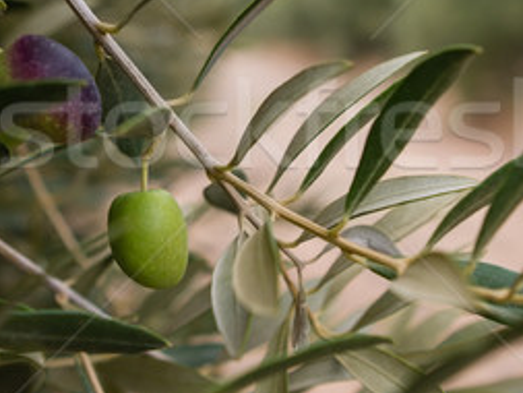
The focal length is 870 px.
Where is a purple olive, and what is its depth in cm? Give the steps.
Position in the image: (50, 69)
Edge pixels: (11, 44), (91, 135)
Size in the image = sqrt((91 - 11)**2 + (135 - 44)**2) = 121 px
Actual size ~ 2.5 cm
Distance from the camera = focal length * actual size / size in the image = 870 * 2.5 / 121 = 18.0 cm
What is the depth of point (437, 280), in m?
0.159
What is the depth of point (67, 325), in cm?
17.0
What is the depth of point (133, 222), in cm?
18.3
